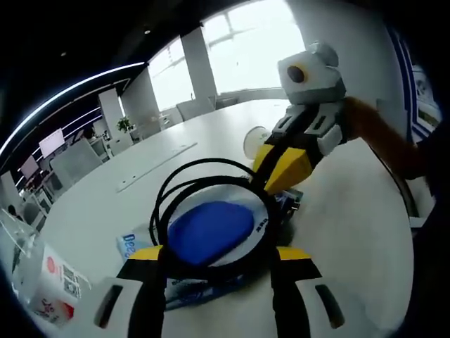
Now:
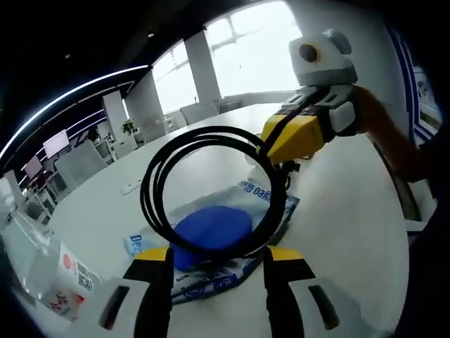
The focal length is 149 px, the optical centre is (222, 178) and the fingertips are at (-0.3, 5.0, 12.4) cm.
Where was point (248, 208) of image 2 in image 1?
[248, 202]
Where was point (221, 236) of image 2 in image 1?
[221, 235]
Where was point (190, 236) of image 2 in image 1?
[186, 237]
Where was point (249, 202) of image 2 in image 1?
[250, 197]
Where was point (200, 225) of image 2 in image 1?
[198, 224]
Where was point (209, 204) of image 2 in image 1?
[207, 200]
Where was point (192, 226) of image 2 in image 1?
[189, 225]
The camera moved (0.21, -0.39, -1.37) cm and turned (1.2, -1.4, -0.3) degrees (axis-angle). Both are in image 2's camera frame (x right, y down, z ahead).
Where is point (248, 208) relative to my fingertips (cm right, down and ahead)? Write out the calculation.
In image 1: (248, 202)
Lens distortion: small
With the camera's turn undone = (248, 202) rotated by (-1.2, 1.4, 0.3) degrees = (252, 205)
Shift in x = 252 - 248 = 4 px, too small to triangulate
Depth by eye ≈ 19.7 cm
Right of the camera ≈ 3.6 cm
Down from the camera ≈ 4.0 cm
Offset = (right, down, depth) - fingertips = (3.6, 4.0, 19.7) - (-0.3, 5.0, 12.4) = (3.9, -1.0, 7.3) cm
Would the fingertips close on that exact spot? no
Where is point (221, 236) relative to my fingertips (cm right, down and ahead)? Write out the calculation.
In image 1: (221, 235)
Lens distortion: small
With the camera's turn undone = (221, 235) rotated by (-1.2, 1.4, 0.3) degrees = (224, 239)
Shift in x = 224 - 221 = 3 px, too small to triangulate
Depth by eye ≈ 16.3 cm
Right of the camera ≈ 0.0 cm
Down from the camera ≈ 6.7 cm
Offset = (right, down, depth) - fingertips = (0.0, 6.7, 16.3) - (-0.3, 5.0, 12.4) = (0.3, 1.7, 3.9) cm
Would the fingertips close on that exact spot? no
